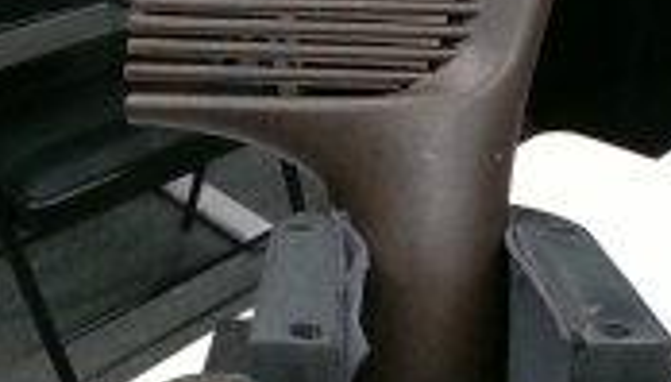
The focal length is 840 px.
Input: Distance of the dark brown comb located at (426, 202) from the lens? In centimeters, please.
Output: 9.9 cm.
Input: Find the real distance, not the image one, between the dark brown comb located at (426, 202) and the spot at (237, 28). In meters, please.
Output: 0.031 m.
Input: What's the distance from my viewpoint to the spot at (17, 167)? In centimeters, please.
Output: 103.9 cm.
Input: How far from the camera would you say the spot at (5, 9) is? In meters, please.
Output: 0.931 m.
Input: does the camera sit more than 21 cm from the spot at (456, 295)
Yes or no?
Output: No.
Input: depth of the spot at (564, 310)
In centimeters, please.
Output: 8.3 cm.
